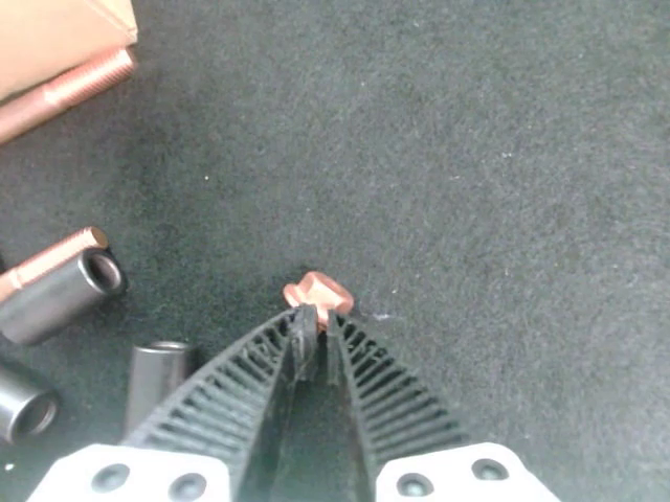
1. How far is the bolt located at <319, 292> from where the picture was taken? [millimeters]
132mm
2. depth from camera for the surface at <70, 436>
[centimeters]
15.6cm
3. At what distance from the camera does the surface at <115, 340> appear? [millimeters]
156mm
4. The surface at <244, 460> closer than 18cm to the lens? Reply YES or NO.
YES
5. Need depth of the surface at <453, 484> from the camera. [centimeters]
7.3cm
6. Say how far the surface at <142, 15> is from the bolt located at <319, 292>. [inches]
4.7in
